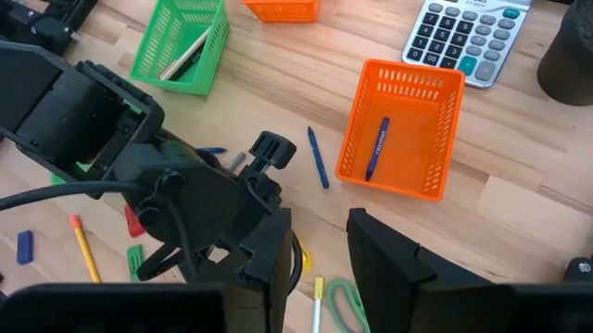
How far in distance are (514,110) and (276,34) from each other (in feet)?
1.131

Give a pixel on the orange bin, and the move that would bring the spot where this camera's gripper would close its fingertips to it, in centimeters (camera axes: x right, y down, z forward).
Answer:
[399,129], offset (12.5, -6.9, 27.8)

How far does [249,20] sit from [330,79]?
17.6 centimetres

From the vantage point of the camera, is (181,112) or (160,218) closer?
(160,218)

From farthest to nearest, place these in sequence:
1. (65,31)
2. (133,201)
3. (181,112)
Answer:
(65,31) > (181,112) > (133,201)

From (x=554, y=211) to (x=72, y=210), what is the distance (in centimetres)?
65.5

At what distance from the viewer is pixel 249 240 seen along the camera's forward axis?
7.8 cm

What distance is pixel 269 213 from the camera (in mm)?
268

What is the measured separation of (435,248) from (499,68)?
0.234 metres

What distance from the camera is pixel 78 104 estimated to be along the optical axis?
0.686ft

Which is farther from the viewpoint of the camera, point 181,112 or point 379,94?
point 181,112

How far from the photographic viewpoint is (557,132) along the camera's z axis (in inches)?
13.73

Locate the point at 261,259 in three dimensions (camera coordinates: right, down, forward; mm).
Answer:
(-7, 20, 67)

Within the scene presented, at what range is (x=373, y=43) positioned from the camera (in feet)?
1.406

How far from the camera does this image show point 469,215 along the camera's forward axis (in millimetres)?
347

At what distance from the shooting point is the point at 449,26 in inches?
15.22

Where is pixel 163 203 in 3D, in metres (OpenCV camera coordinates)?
(-0.085, 0.023, 0.195)

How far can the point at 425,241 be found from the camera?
0.350m
